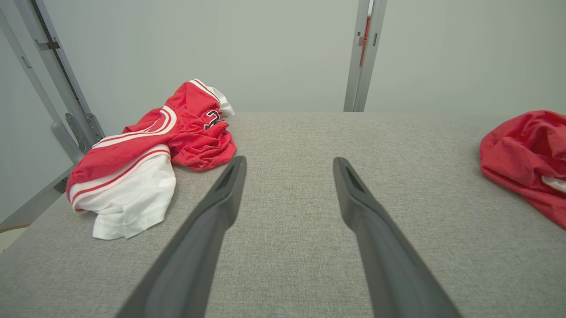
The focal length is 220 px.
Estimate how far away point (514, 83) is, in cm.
69.5
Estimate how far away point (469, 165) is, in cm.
28.9
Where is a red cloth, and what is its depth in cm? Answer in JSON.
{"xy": [183, 125], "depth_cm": 33.2}
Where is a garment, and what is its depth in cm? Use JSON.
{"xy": [120, 183], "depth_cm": 23.8}
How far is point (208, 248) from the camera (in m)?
0.066
